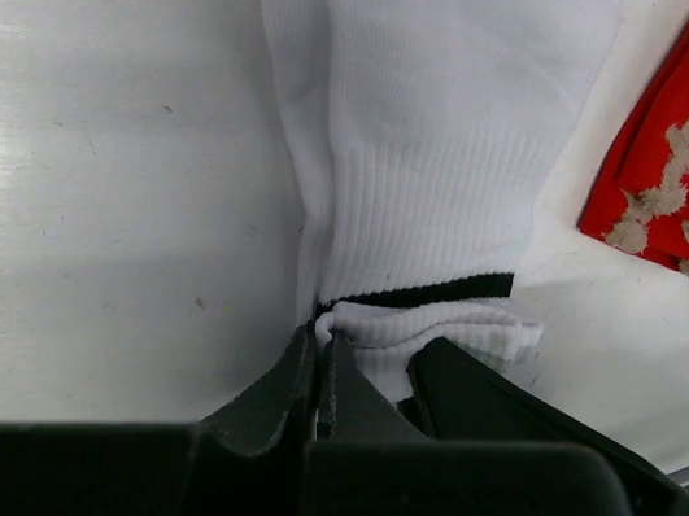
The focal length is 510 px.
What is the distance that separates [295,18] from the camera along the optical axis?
0.116 m

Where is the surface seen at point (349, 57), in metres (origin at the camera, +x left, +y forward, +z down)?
(-0.001, 0.121, -0.047)

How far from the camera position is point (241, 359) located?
151 millimetres

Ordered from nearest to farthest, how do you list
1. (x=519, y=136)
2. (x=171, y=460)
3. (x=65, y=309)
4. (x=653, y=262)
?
(x=171, y=460), (x=65, y=309), (x=519, y=136), (x=653, y=262)

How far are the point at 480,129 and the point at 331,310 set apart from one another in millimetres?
65

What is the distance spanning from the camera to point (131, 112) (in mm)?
112

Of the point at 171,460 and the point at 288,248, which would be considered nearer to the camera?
the point at 171,460

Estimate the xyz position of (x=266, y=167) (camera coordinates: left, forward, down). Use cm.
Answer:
(2.0, 12.9, -2.3)

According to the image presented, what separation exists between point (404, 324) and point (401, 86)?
0.066 meters

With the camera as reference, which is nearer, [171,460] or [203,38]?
[171,460]

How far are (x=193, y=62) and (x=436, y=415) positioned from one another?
0.110m

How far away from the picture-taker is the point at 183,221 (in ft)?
0.416

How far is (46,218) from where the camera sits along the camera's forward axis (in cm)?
11.4

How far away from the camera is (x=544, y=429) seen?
0.144m

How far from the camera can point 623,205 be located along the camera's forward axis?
0.577 ft

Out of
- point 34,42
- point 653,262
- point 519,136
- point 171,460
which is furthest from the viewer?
point 653,262

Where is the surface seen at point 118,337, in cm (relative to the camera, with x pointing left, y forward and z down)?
(5.9, 13.2, 2.1)

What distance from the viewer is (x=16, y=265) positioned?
11.5 centimetres

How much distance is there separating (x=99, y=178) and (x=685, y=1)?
0.587 ft

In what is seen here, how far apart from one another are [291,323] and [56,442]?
120 millimetres

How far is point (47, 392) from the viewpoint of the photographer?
131 millimetres

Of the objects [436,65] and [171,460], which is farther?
[436,65]
